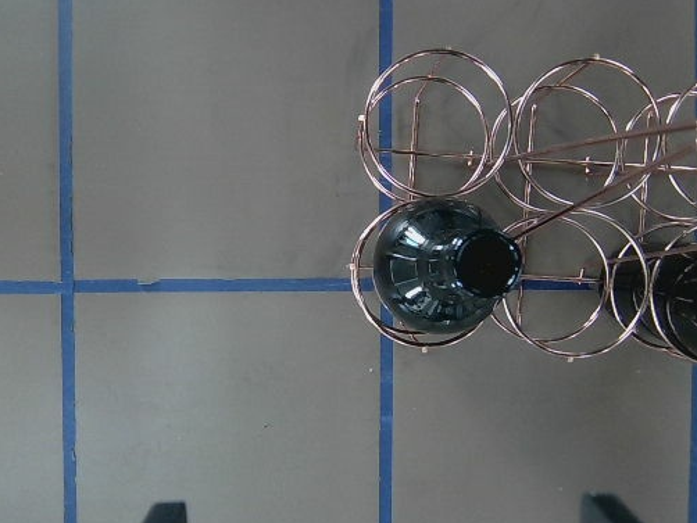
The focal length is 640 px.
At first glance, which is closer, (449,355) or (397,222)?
(397,222)

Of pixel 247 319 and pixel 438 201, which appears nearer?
pixel 438 201

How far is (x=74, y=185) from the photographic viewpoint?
1.589 ft

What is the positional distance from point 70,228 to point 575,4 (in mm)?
415

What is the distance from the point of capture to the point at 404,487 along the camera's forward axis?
0.490 meters

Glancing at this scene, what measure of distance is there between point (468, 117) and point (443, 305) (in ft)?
0.717

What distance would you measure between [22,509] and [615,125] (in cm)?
54.0

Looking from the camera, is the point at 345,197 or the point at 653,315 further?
the point at 345,197

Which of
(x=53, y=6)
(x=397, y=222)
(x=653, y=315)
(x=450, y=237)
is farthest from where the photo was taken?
(x=53, y=6)

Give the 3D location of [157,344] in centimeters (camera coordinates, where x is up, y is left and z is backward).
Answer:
(-6.4, 14.6, -48.7)

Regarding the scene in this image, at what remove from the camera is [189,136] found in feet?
1.587

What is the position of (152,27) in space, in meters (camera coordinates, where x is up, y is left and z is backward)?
(0.176, 0.148, -0.481)

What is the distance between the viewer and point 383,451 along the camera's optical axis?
49.0 cm

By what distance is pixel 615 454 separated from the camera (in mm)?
490

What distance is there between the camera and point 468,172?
486 millimetres

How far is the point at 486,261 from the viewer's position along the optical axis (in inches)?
9.18

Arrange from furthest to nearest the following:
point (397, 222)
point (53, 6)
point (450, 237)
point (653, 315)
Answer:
point (53, 6), point (653, 315), point (397, 222), point (450, 237)

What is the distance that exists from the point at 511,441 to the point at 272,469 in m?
0.184

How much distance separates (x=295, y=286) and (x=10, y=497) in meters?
0.276

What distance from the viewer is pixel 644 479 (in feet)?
1.609

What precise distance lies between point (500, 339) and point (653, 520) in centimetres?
18.3

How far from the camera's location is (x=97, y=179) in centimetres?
48.4

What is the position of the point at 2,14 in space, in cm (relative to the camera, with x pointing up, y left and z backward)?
(18.7, 26.2, -48.1)
